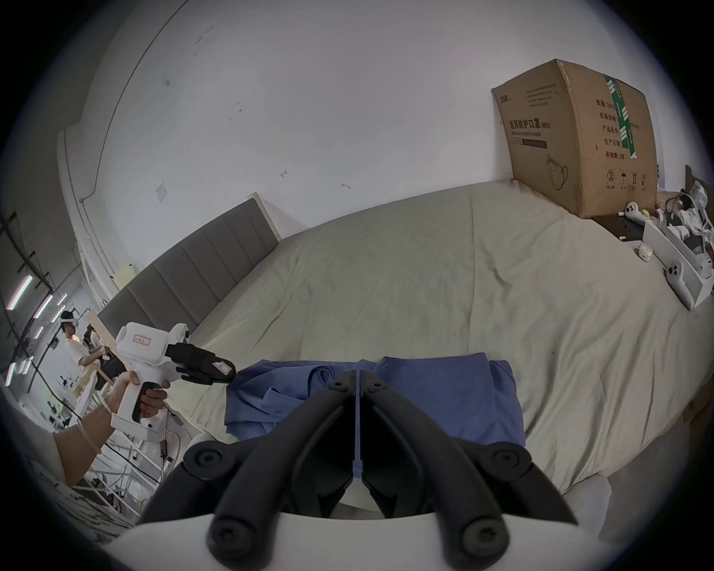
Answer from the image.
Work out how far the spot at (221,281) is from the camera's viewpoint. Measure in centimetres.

approximately 91.2 centimetres

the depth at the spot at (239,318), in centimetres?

approximately 64.1 centimetres

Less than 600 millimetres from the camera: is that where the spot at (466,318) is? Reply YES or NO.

YES

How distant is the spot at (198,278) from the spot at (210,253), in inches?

approximately 5.8 inches

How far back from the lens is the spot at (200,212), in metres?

approximately 1.397 metres

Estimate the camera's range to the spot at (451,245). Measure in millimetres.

approximately 515 millimetres

